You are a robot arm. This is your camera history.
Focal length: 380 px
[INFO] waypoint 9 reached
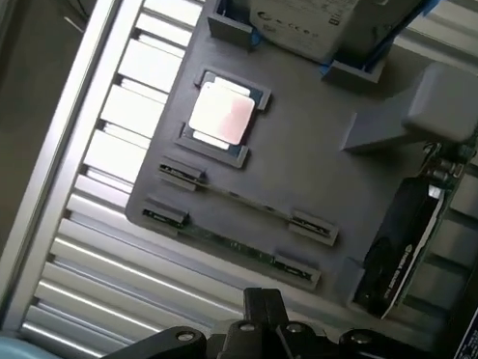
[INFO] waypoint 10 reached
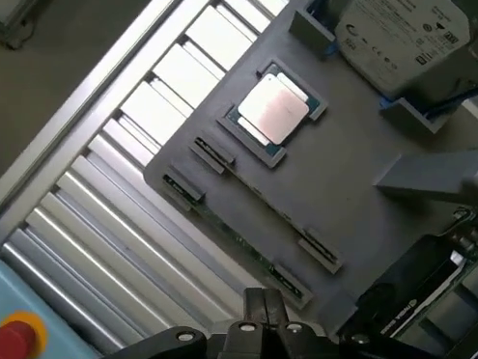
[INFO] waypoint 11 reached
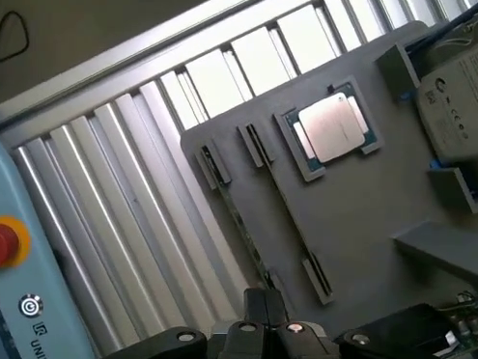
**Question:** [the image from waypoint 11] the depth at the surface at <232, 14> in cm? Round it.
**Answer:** 30 cm

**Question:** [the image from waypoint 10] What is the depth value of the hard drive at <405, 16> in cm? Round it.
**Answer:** 21 cm

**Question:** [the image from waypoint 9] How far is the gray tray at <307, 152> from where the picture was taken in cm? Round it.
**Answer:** 30 cm

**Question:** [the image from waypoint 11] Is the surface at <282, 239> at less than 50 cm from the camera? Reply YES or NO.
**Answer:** YES

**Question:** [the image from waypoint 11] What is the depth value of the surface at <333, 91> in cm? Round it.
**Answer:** 29 cm

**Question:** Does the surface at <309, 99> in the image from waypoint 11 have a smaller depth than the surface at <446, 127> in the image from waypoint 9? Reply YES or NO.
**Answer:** NO

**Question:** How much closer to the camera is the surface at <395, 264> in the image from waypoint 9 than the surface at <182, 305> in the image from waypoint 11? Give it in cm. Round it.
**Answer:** 7 cm

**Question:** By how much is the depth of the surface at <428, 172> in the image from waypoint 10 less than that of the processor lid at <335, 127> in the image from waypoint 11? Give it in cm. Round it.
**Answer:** 5 cm

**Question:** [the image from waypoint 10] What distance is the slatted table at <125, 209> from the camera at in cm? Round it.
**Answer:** 31 cm

